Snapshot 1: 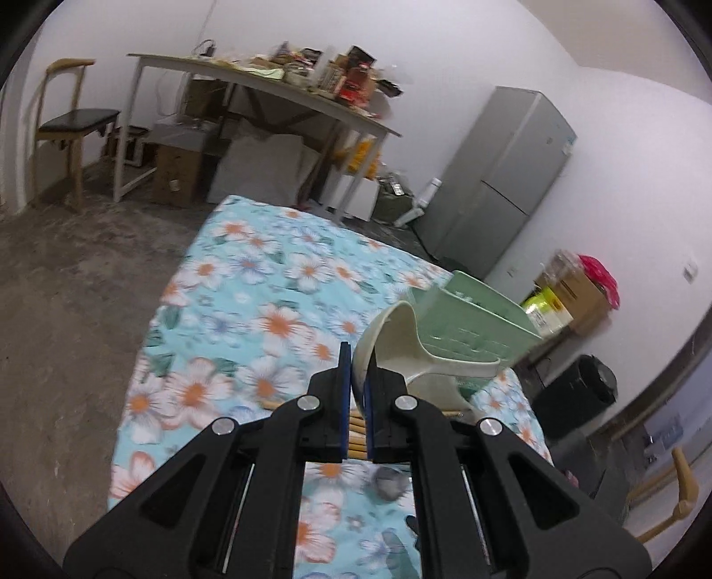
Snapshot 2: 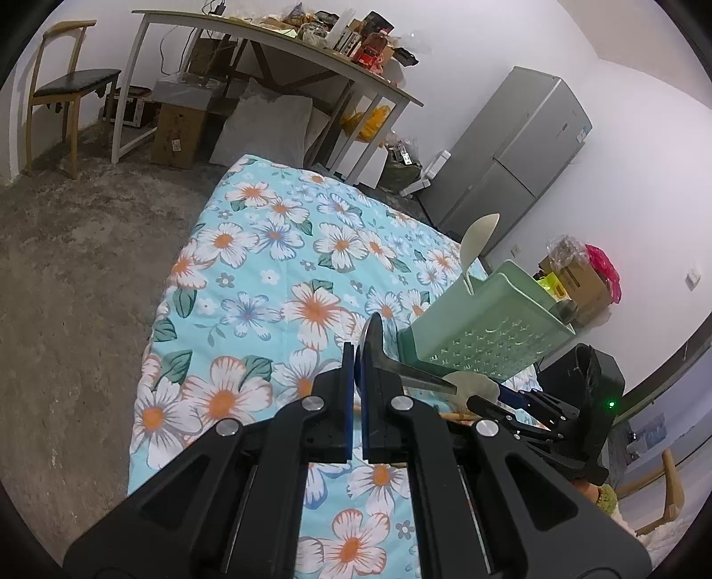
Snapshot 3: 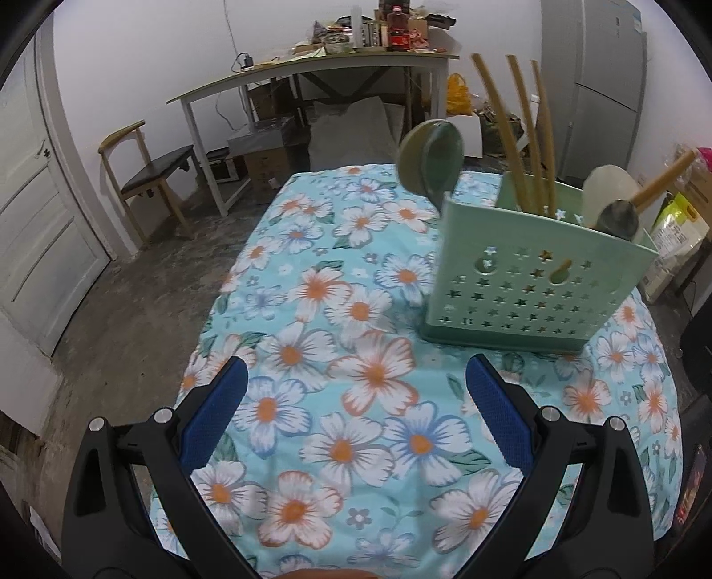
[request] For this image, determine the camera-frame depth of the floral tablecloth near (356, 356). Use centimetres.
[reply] That's 22.5 cm.
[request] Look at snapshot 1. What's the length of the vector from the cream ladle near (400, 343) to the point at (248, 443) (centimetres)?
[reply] About 9.7 cm.
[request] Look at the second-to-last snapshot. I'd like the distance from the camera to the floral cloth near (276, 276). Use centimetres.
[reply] Roughly 25.5 cm from the viewpoint.
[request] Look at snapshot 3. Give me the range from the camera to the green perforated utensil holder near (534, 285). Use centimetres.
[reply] The depth is 16.8 cm.
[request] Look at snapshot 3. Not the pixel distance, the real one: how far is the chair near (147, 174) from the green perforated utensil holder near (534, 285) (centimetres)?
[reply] 157.7 cm or so.
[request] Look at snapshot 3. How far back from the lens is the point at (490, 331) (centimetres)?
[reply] I'd estimate 21.8 cm.
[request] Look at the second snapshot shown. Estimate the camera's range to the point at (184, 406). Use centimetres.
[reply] Depth: 14.4 cm.
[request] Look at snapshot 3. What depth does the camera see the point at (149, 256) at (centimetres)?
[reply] The point at (149, 256) sits about 121.6 cm away.
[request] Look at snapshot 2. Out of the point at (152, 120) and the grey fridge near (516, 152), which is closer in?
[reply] Pretty sure it's the point at (152, 120).
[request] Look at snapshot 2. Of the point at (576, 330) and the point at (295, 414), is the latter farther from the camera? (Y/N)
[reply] N
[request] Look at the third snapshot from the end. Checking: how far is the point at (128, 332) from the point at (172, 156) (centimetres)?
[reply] That's roughly 83.4 cm.
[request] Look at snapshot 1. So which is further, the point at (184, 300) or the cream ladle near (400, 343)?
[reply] My answer is the point at (184, 300).
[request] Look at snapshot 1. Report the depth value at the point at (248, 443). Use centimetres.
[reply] Depth: 6.4 cm.
